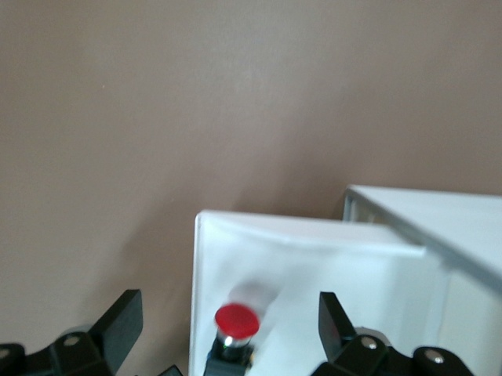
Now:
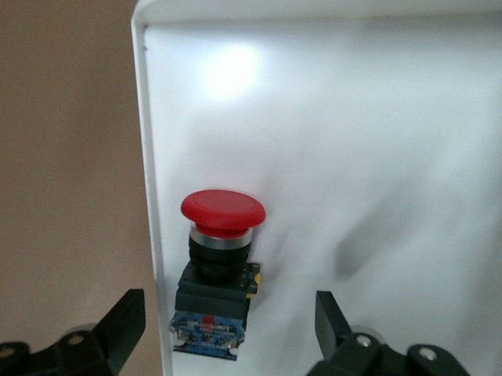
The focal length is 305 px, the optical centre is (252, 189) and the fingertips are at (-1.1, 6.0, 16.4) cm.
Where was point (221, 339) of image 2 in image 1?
out of view
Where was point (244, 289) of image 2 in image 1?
[244, 365]
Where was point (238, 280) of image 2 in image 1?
[241, 360]
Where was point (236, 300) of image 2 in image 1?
[239, 373]
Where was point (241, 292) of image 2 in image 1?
[243, 367]
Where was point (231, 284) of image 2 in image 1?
[237, 362]
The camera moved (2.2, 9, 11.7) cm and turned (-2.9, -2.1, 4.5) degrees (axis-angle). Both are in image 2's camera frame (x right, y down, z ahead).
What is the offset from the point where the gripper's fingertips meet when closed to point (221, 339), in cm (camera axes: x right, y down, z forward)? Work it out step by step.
Same point in image 1: out of view, so can't triangulate
Estimated depth ≈ 18.2 cm
Right of the camera ≈ -1.9 cm
Down from the camera ≈ 9.1 cm
From the fingertips = (right, down, depth) - fingertips = (-1.9, 9.1, 18.2) - (-1.1, 6.0, 16.4) = (-0.8, 3.1, 1.8) cm
Would the fingertips close on that exact spot? no
